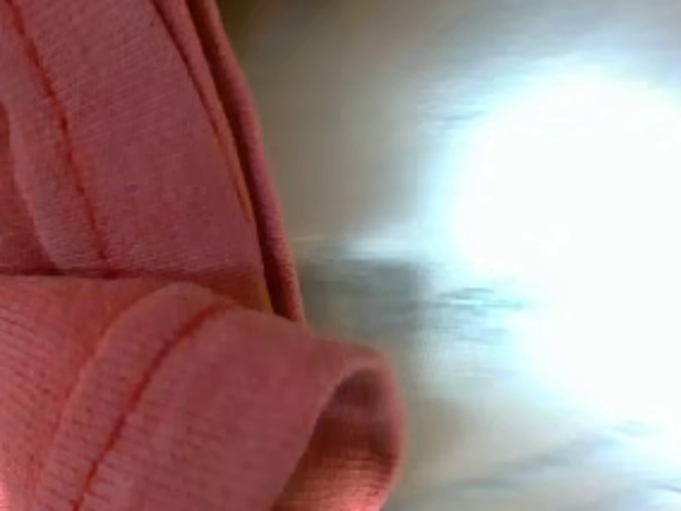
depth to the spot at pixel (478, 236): 101 millimeters
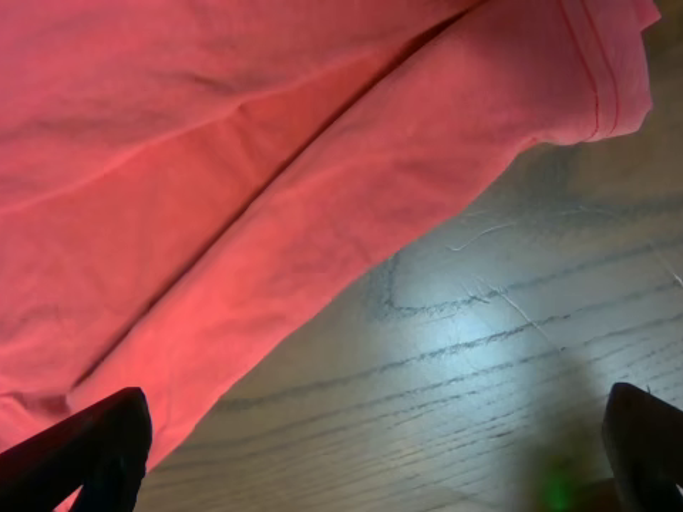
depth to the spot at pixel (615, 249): 194 millimeters
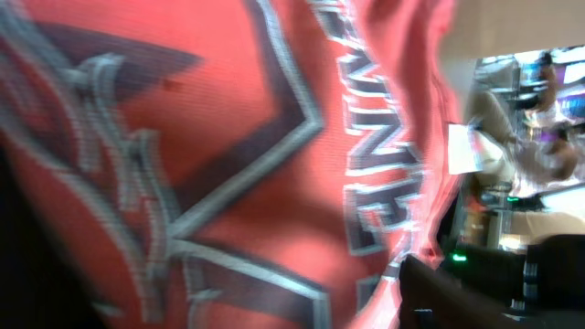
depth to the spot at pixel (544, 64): 1818 millimeters
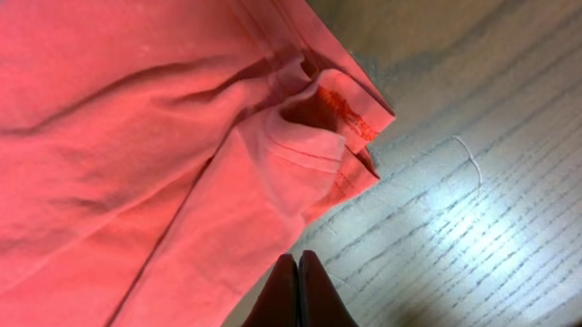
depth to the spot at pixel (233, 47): 176 millimeters
